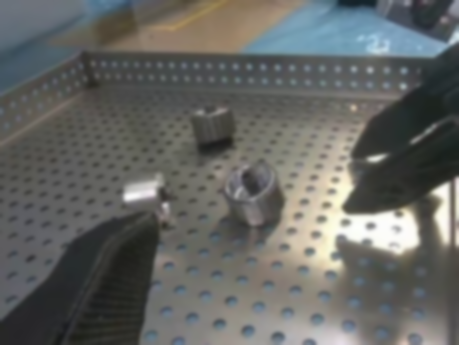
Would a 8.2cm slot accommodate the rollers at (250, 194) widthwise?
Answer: Yes
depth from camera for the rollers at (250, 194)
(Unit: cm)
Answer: Approx. 28.7cm
